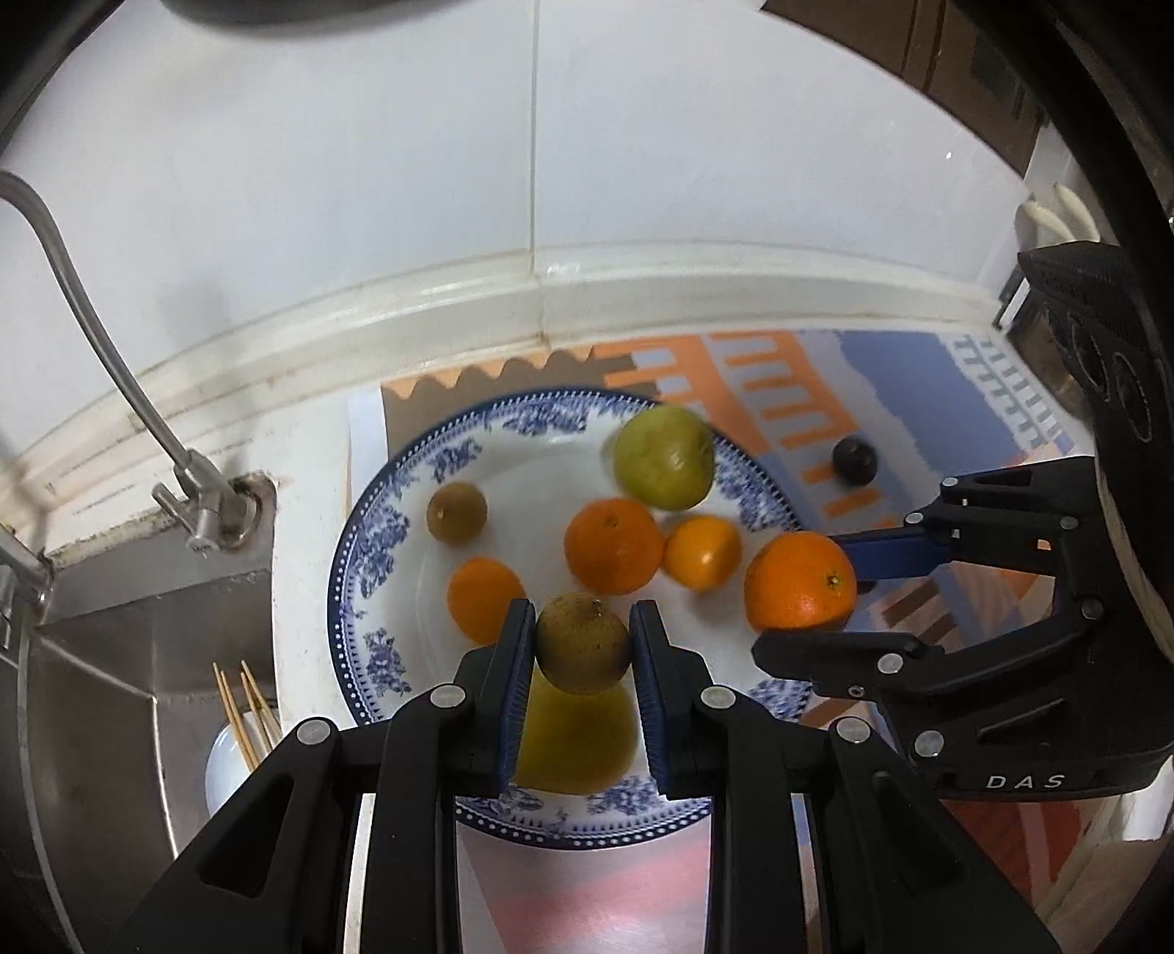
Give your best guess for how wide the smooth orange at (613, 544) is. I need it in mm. 38 millimetres.
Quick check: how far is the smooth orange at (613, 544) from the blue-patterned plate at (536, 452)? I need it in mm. 78 millimetres.
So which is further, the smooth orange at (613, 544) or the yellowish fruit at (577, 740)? The smooth orange.
